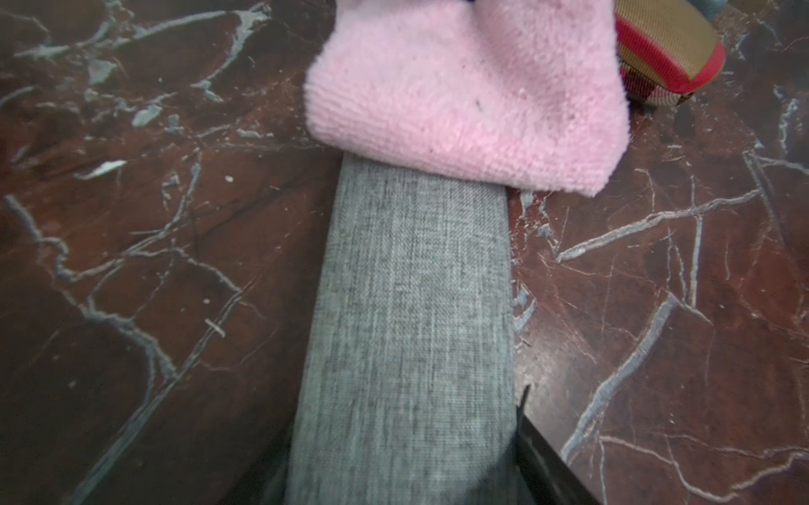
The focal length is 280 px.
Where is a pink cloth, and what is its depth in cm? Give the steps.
Pixel: (453, 88)
Endpoints: (305, 97), (624, 97)
Apparent span = 624 - 305 = 319 px
True span ≈ 10.7 cm
Distance from the camera = focal length × true span / apparent span = 280 × 10.7 / 319 = 9.4 cm
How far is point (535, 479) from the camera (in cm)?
6.4
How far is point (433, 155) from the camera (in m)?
0.092
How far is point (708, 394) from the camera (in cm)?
12.4
